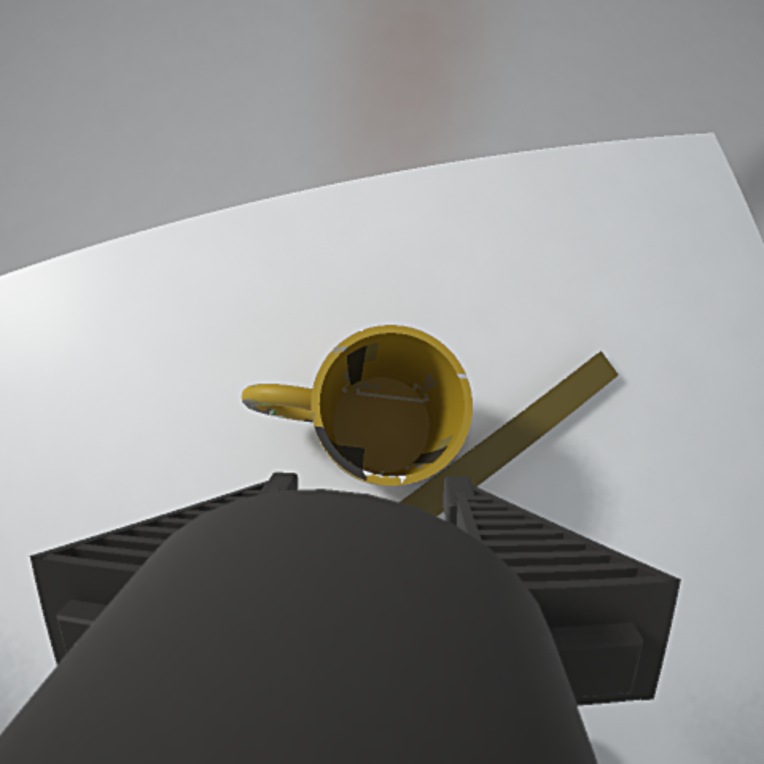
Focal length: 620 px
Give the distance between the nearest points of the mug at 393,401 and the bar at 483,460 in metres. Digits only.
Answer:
0.010
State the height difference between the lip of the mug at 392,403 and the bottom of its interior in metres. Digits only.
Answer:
0.073
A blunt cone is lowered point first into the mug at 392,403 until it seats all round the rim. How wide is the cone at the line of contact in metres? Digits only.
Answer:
0.064
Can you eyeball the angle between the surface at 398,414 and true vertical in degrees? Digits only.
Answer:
90
